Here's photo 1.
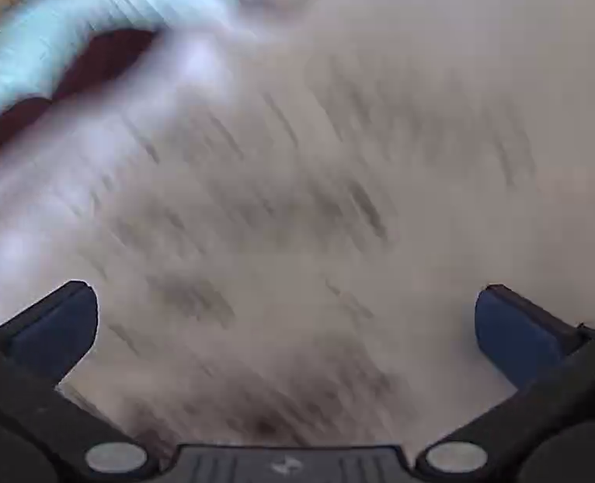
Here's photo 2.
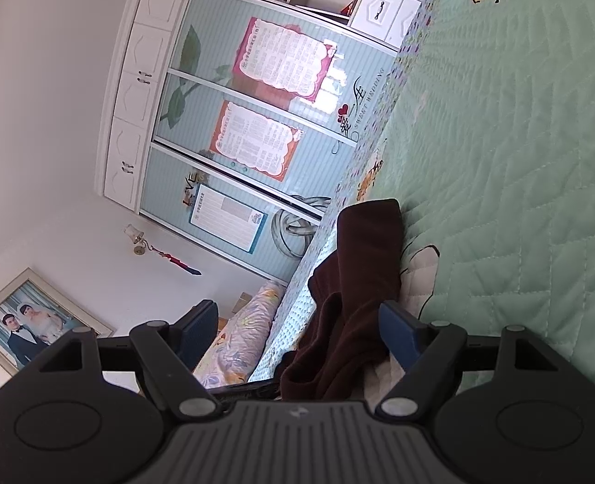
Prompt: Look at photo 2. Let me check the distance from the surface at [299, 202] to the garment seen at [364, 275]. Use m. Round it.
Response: That's roughly 2.45 m.

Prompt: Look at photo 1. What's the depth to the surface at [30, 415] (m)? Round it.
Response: It's roughly 0.06 m from the lens.

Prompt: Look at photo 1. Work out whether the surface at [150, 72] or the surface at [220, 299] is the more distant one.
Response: the surface at [150, 72]

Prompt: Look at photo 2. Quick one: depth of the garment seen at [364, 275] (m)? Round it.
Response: Estimated at 0.22 m.

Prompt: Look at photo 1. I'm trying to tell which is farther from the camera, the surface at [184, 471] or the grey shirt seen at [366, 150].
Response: The grey shirt seen at [366, 150] is the more distant one.

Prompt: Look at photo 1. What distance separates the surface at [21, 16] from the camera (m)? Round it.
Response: The camera is 1.04 m from the surface at [21, 16].

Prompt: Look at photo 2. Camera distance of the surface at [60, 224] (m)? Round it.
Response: 2.40 m, roughly.

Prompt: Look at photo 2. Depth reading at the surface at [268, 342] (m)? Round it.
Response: Somewhere near 1.52 m.

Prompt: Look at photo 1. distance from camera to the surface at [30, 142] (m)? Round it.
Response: Roughly 0.37 m.

